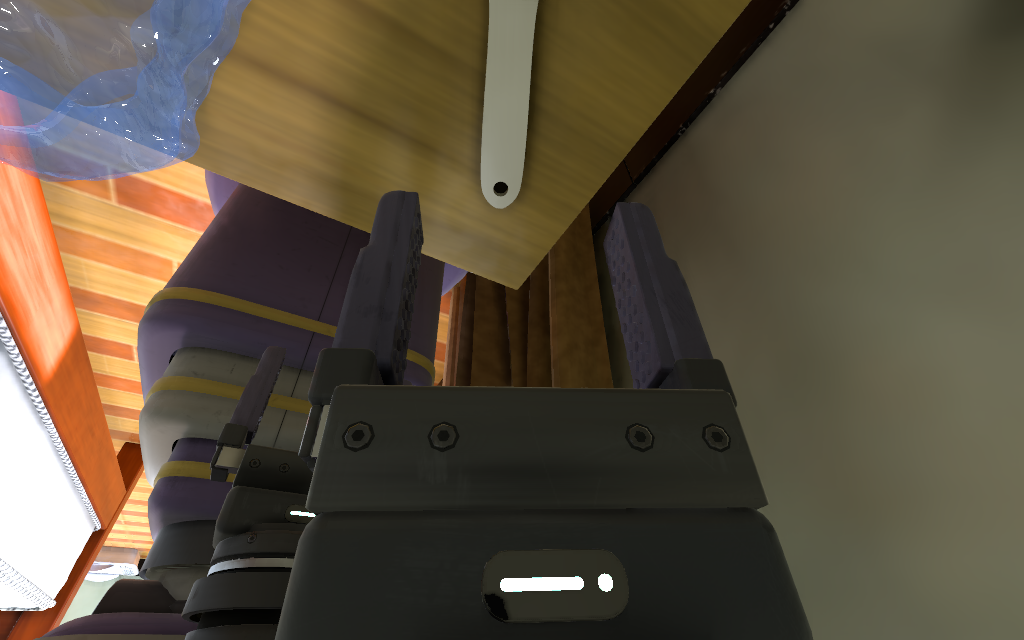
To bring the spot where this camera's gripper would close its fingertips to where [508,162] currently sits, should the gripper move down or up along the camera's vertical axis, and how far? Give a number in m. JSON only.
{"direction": "up", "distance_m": 0.067}

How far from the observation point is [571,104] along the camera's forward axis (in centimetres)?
25.0

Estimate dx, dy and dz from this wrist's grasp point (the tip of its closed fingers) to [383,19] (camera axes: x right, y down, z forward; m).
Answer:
(-0.067, -0.123, 0.089)

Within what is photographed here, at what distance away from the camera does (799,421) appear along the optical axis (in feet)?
1.241

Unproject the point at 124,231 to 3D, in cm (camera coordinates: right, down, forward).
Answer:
(-80.2, -18.3, 87.8)

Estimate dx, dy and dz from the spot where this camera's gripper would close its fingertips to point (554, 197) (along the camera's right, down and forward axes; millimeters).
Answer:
(28, -56, 171)

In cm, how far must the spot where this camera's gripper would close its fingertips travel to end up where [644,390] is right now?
7.1

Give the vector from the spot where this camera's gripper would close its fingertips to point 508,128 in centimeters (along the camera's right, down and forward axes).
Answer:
(-0.3, -8.0, 11.6)

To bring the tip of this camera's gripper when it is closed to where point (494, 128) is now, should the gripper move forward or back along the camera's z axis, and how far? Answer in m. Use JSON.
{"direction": "forward", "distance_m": 0.116}

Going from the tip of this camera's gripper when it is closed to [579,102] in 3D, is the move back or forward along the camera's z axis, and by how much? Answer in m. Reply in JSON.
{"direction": "forward", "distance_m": 0.123}

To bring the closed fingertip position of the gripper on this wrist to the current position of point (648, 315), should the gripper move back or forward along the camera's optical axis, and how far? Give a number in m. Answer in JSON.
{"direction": "back", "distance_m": 0.029}

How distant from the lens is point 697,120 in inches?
25.00

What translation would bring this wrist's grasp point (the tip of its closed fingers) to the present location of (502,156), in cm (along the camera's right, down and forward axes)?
(-0.7, -6.9, 13.1)

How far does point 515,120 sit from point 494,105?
1.4 cm

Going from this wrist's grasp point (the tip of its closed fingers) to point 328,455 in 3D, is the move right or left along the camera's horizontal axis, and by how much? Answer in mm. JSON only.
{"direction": "left", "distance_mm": 29}

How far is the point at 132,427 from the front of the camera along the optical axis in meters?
1.500

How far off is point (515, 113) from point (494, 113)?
0.012 metres

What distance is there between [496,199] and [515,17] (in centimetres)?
10.6

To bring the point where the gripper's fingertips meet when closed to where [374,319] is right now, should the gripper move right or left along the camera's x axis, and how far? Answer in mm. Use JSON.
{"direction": "left", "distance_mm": 31}

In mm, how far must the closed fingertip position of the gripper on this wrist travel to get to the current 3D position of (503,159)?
149
